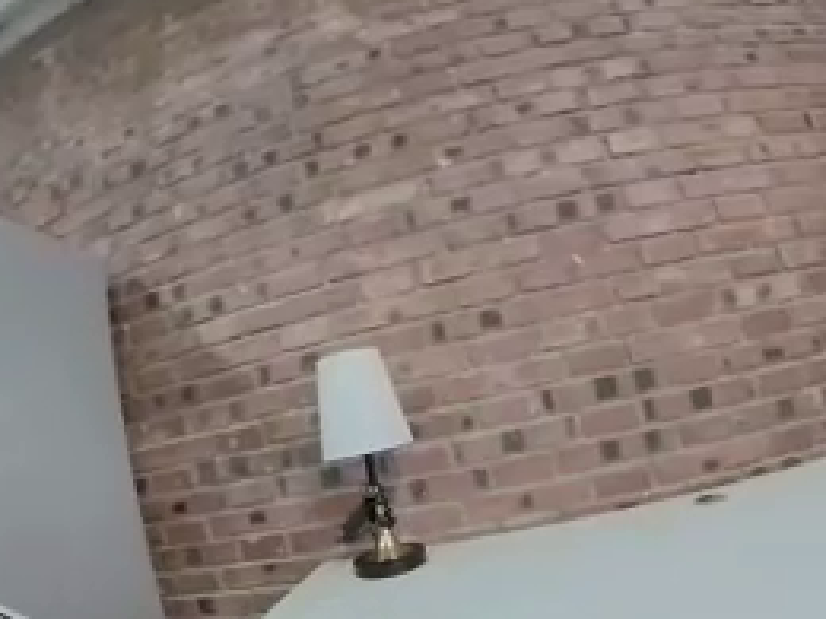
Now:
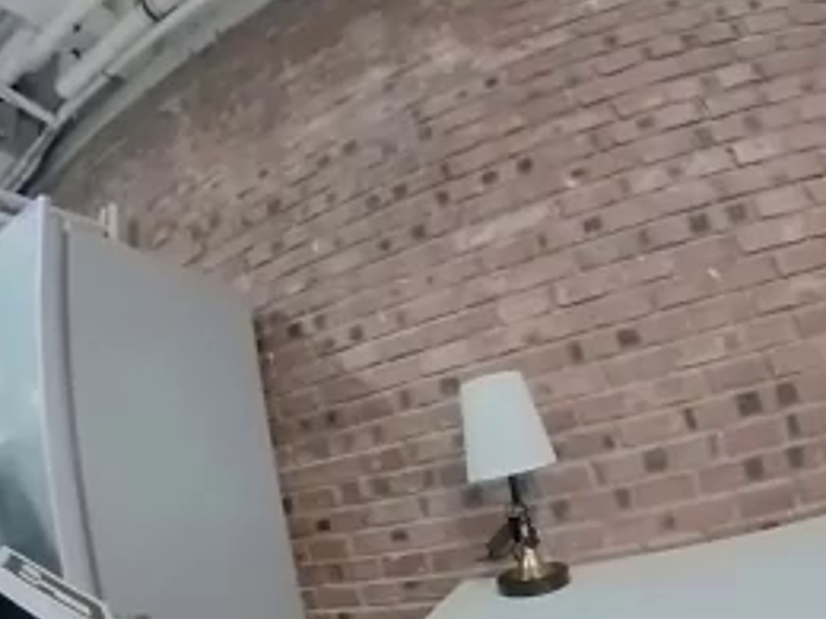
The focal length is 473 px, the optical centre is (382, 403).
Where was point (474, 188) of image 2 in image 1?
[345, 161]
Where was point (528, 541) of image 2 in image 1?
[385, 521]
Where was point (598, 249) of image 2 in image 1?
[466, 229]
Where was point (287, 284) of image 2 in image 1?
[147, 251]
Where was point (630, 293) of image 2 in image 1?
[495, 275]
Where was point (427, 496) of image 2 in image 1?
[285, 476]
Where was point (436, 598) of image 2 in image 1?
[294, 580]
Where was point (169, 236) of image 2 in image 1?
[28, 196]
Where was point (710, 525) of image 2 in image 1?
[566, 505]
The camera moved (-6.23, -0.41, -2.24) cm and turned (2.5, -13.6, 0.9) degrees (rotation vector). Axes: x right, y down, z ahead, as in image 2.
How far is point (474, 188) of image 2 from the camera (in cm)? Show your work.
In image 1: (345, 161)
Lens distortion: too large to triangulate
Depth: about 100.5 cm
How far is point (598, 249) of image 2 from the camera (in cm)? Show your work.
In image 1: (466, 229)
Lens distortion: too large to triangulate
Depth: about 89.2 cm
